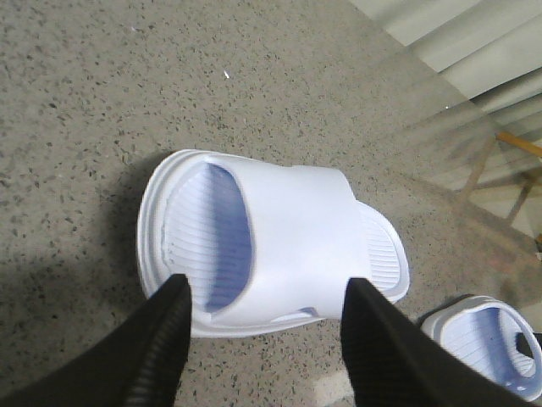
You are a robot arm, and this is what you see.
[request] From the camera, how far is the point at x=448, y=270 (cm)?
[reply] Looks like 47.8 cm.
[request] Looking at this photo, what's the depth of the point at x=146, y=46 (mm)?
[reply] Depth: 245 mm.
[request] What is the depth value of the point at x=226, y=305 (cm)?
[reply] I'd estimate 18.5 cm.
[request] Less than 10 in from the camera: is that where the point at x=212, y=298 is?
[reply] yes
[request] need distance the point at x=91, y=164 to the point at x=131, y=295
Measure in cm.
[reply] Around 6.3 cm, point to point.
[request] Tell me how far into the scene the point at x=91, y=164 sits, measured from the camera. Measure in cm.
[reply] That's 19.5 cm.
